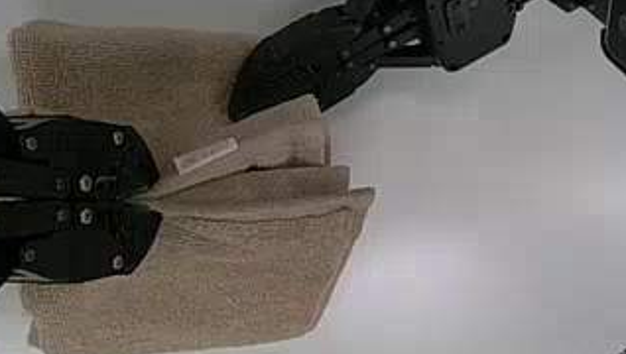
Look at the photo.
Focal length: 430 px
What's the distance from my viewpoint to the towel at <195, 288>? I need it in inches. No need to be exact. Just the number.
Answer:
11
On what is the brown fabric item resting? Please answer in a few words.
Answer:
On a pale, smooth surface.
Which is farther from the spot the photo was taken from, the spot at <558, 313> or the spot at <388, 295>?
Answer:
spot at <558, 313>
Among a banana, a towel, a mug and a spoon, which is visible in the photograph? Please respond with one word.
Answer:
Towel
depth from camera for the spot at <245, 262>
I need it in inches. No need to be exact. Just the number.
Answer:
11
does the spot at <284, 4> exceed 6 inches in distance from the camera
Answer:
Yes
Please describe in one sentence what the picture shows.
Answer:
Two black robotic grippers are positioned at a brown cloth that lies partly folded on a pale, smooth surface.
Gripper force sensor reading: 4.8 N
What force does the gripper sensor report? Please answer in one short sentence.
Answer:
The gripper sensor reports a force of 4.8 N.
